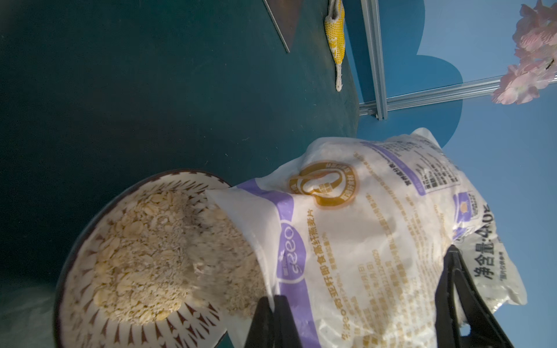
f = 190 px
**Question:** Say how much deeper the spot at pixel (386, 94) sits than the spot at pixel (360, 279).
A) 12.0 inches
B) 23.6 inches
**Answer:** B)

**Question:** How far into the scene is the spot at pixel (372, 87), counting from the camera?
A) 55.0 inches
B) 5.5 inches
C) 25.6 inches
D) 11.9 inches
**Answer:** C)

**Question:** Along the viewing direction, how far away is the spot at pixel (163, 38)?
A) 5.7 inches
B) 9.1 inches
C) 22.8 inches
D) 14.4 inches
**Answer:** A)

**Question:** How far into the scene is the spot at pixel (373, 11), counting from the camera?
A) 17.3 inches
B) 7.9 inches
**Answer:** A)

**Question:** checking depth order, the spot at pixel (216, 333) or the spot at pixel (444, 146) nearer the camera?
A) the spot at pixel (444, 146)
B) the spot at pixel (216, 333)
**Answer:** B)

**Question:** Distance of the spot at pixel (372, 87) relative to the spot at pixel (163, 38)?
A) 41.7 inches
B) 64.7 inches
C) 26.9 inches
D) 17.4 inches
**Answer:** C)

